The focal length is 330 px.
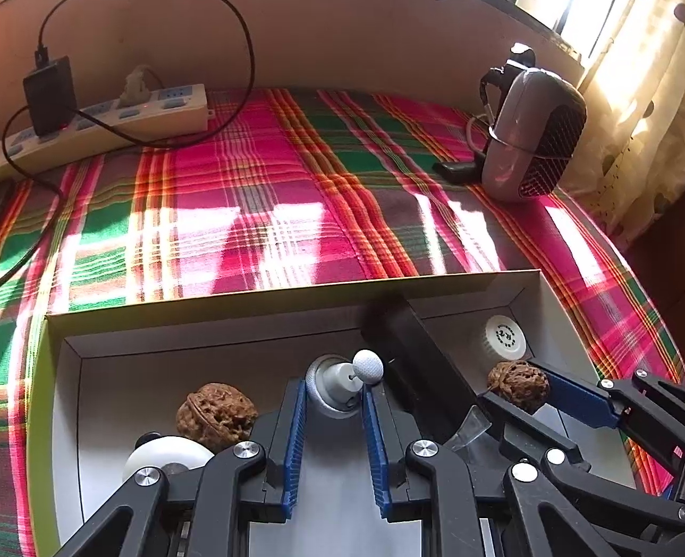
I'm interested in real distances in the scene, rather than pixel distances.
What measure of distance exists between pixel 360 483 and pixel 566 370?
125 mm

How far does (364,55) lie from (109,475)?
466 mm

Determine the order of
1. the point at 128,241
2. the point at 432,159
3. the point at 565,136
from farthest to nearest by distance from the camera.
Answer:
1. the point at 432,159
2. the point at 565,136
3. the point at 128,241

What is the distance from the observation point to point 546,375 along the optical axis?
12.8 centimetres

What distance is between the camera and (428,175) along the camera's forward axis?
272mm

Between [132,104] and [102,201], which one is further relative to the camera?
[132,104]

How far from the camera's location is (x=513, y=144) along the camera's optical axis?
0.226 metres

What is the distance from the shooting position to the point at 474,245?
0.221 meters

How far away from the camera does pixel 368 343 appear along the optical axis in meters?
0.139

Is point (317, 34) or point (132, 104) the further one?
point (317, 34)

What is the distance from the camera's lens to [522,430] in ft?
0.339

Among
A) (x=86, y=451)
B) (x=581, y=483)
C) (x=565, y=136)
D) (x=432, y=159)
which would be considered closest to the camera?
(x=581, y=483)

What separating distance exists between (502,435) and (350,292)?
0.084 m

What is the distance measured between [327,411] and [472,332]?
95mm

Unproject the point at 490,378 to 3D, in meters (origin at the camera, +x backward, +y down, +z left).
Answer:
(-0.130, 0.043, -0.066)

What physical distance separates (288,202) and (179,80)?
0.254 m

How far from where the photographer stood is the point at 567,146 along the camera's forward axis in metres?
0.234

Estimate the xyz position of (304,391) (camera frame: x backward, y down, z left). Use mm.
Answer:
(-108, 39, 13)

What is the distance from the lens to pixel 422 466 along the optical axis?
0.227 ft

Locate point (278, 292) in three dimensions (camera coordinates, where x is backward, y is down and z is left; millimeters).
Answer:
(-116, 5, 23)

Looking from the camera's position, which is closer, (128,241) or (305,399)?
(305,399)

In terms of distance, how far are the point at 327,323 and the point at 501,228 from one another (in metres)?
0.186

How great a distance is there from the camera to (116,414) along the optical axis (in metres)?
0.100
